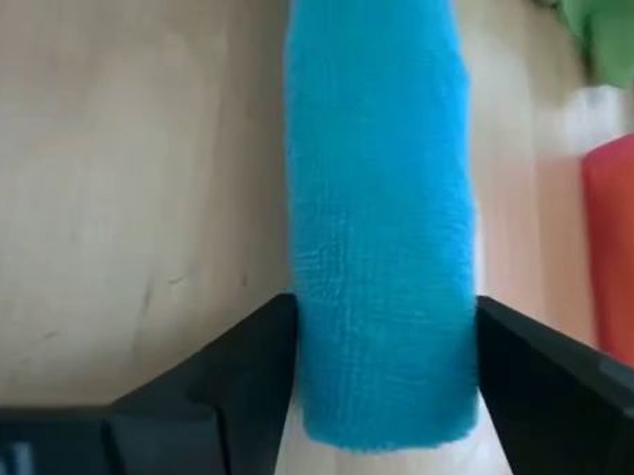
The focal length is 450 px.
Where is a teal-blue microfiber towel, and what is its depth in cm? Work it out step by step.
Location: (382, 220)
Edge pixels: (291, 228), (472, 219)
Size in the image = √((472 − 291)² + (228 − 219)²) = 181 px
Real size ≈ 4.1 cm
Distance = focal length × real size / size in the image = 450 × 4.1 / 181 = 10.2 cm
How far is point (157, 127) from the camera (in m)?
0.106
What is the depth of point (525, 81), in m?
0.267
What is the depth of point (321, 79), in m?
0.103
